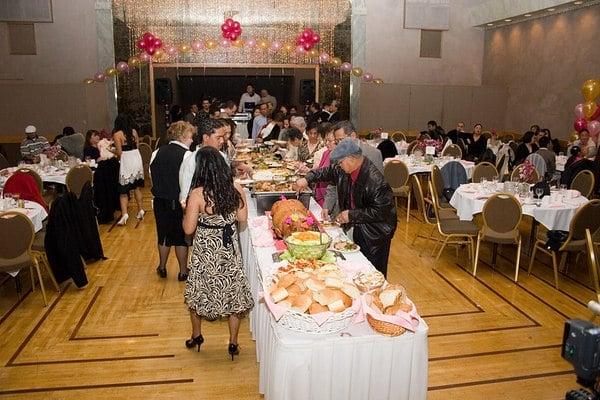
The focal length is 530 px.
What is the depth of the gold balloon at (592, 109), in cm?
960.2
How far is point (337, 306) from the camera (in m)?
2.490
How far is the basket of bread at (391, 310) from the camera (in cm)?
255.3
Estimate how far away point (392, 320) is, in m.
2.523
